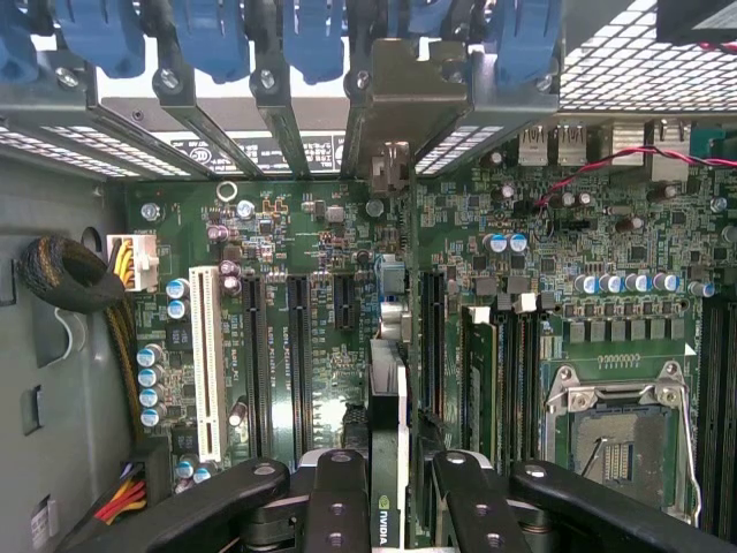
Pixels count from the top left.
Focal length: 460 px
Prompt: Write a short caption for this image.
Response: A gripper handles an NVIDIA card inside an open computer.

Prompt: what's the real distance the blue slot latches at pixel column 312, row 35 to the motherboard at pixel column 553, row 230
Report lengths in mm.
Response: Roughly 165 mm.

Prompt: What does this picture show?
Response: It shows a black gripper at an NVIDIA card standing in a slot on a green motherboard inside an open computer case.

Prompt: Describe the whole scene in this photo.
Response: The photo looks into an open computer case with a green motherboard full of slots, capacitors and connectors. Blue latches line the expansion slots at the top, and an empty-looking processor socket with a metal frame is at the lower right. A black gripper reaches in from the bottom, around an upright card marked NVIDIA.

